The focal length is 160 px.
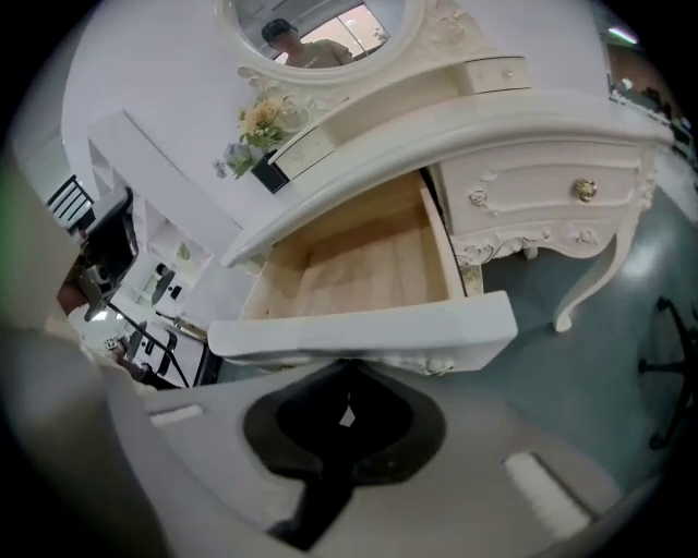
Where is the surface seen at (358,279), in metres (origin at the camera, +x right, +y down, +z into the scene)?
(0.017, -0.003, 0.283)

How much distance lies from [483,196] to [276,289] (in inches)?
15.21

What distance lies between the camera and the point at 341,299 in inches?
10.96

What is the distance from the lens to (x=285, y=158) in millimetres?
400

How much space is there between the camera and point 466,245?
9.57 inches

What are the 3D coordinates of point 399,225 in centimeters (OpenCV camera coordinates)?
(9.7, -10.7, 29.6)

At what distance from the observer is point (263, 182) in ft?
1.66

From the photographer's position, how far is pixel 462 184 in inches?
6.65

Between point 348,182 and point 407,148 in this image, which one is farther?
point 348,182

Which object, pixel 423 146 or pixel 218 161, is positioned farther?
pixel 218 161

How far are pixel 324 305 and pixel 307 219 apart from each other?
152 mm

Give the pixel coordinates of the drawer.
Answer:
(359, 268)

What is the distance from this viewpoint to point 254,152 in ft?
1.55

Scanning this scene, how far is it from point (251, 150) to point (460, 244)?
73.8 centimetres

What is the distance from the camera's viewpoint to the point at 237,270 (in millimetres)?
887

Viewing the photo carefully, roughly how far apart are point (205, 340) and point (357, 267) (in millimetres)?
2517

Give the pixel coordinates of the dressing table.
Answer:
[529,196]

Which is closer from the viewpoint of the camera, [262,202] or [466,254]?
[466,254]

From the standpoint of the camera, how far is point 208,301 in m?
0.72
